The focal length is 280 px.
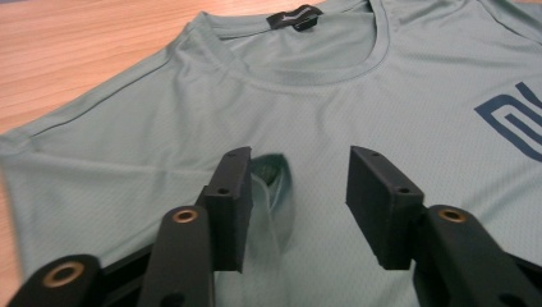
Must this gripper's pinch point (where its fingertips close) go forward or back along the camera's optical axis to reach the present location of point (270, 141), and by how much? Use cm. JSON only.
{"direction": "forward", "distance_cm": 6.7}

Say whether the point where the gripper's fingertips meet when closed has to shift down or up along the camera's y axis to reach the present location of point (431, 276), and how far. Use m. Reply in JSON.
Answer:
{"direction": "down", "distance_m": 0.022}

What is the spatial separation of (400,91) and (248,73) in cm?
12.0

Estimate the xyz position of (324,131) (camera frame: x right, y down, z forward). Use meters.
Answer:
(0.037, -0.015, 0.188)

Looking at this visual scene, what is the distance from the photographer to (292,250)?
0.468 feet

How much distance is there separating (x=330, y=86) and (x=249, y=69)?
63mm

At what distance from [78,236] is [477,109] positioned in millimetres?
280

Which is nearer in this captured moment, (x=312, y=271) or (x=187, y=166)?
(x=312, y=271)

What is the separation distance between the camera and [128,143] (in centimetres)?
16.9

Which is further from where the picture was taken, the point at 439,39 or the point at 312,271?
the point at 439,39

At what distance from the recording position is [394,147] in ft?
0.610

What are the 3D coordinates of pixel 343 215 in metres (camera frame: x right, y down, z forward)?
(0.041, 0.035, 0.156)

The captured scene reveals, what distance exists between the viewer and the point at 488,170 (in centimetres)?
18.3

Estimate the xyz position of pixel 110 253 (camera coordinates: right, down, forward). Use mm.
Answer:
(-78, 49, 134)

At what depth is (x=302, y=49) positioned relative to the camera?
0.770ft

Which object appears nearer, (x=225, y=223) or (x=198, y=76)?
(x=225, y=223)

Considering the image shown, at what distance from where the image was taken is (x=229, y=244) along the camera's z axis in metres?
0.073

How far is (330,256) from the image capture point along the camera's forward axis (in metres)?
0.143

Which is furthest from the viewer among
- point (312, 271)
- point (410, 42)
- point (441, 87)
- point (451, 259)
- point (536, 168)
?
point (410, 42)

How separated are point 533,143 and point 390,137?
10.9 cm

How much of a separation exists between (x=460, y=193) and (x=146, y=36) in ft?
0.846

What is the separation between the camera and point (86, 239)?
137mm

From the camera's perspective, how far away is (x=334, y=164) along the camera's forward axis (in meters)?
0.174

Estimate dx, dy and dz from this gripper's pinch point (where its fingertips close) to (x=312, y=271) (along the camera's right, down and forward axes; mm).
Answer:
(11, 53, 25)

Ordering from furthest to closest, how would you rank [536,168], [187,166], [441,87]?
[441,87], [536,168], [187,166]

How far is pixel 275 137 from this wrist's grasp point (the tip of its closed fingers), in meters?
0.071

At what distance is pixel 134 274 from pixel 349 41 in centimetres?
24.7
